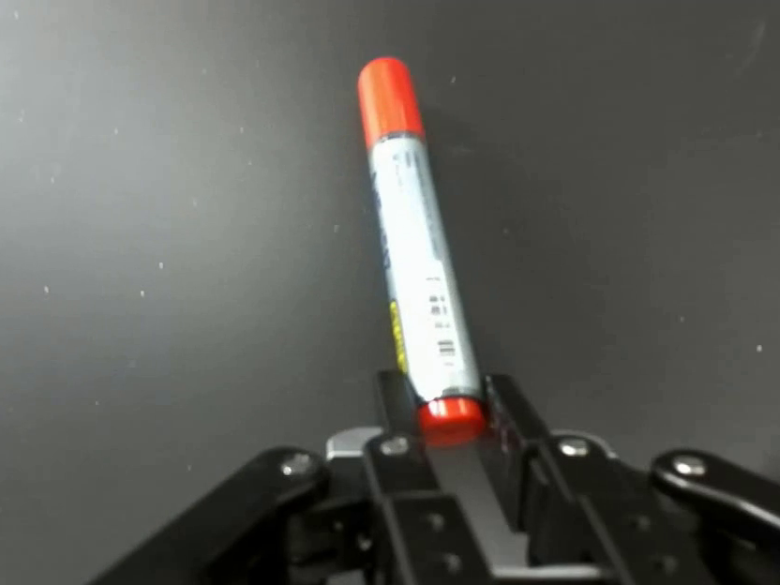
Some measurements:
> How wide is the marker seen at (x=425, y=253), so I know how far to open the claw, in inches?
~0.7 inches.
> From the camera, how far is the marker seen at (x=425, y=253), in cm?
~17.7 centimeters.
